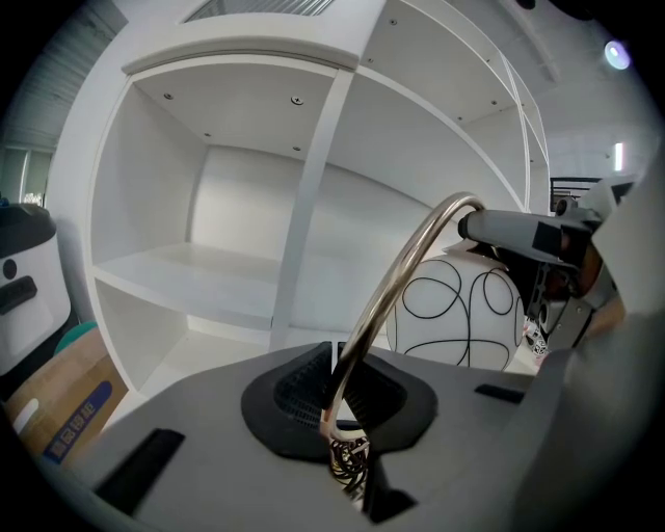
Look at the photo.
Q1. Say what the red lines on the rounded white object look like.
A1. The lines on the rounded white object are black, not red, and they form loose loops.

Q2. Looking at this photo, what's the depth of the surface at x=296, y=227? Say it as you would aloud.
A2. One hundred thirteen millimetres

Q3. Tell me the distance from the viewpoint to the shelves at x=187, y=275. Say it as you would aloud.
A3. One hundred fifty-one millimetres

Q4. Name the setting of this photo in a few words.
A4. Indoors, by a white shelving unit

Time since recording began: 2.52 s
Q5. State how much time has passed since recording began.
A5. 2.52 s

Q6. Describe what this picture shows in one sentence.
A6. A gripper holds a curved, shiny metal rod in front of a mostly empty white shelving unit, with a rounded white object with black looping lines behind it and a cardboard box at the left.

